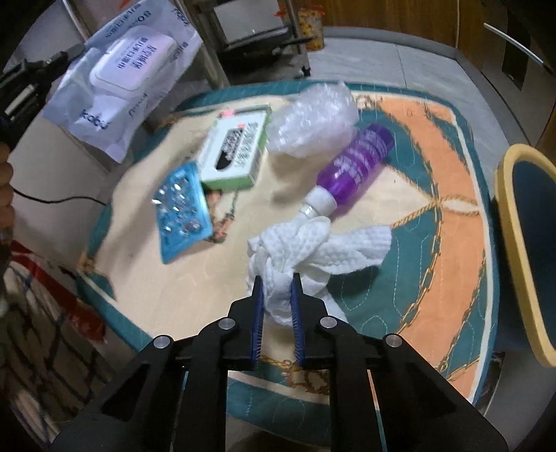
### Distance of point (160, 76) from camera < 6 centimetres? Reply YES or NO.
NO

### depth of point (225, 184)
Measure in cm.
20 centimetres.

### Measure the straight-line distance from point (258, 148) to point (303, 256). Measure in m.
They're about 0.13 metres apart.

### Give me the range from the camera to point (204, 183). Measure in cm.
Estimated at 20 centimetres.

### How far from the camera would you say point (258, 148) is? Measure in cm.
The camera is 21 centimetres from point (258, 148).

